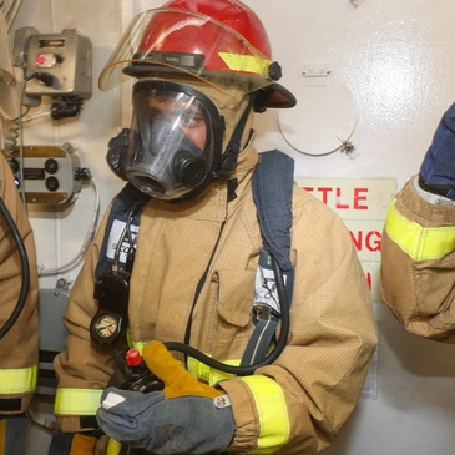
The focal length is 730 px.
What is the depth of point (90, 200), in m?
1.615
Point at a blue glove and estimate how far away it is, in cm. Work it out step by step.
Position in the image: (167, 421)
Endpoints: (97, 414), (234, 429)
Size in pixels = √((234 − 97)² + (429 − 414)²) = 138 px
Physical size ≈ 19.1 cm
Distance = focal length × physical size ÷ size in pixels = 730 × 19.1 ÷ 138 = 101.0 cm
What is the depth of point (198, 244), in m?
1.160
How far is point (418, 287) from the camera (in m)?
1.060
